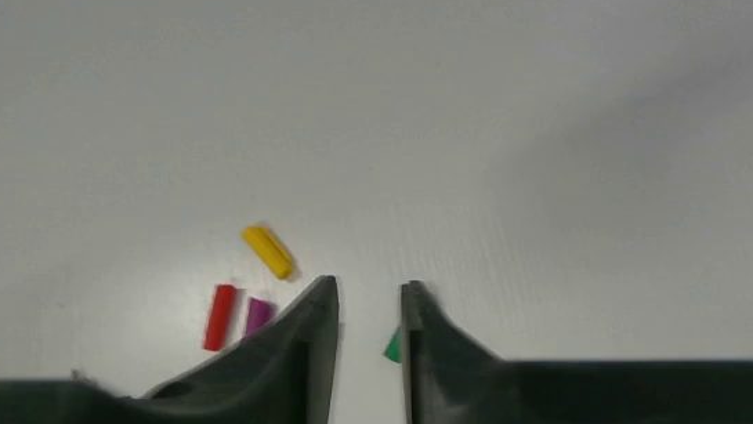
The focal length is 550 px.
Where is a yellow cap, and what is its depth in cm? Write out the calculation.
Position in the image: (261, 241)
Opposite edges: (249, 226), (291, 274)
Size in pixels = sqrt((291 - 249)^2 + (274 - 226)^2) = 64 px
Physical size ≈ 4.2 cm
Distance = focal length * physical size / size in pixels = 550 * 4.2 / 64 = 36.1 cm
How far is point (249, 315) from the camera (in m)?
0.330
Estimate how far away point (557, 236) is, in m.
0.299
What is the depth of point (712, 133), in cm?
29.0
